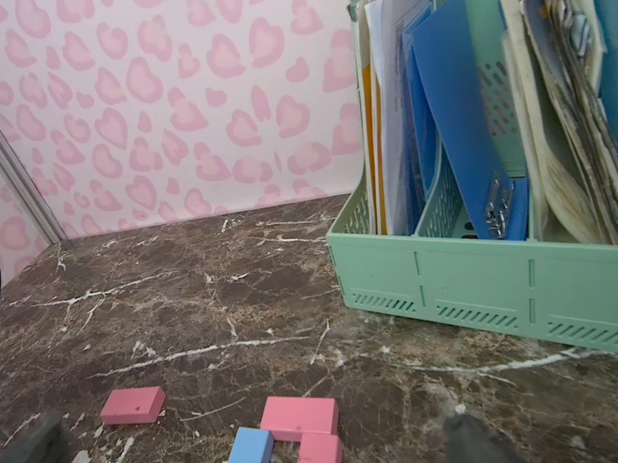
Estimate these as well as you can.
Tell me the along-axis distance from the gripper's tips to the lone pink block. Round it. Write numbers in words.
Twenty centimetres.

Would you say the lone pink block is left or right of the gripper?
Left.

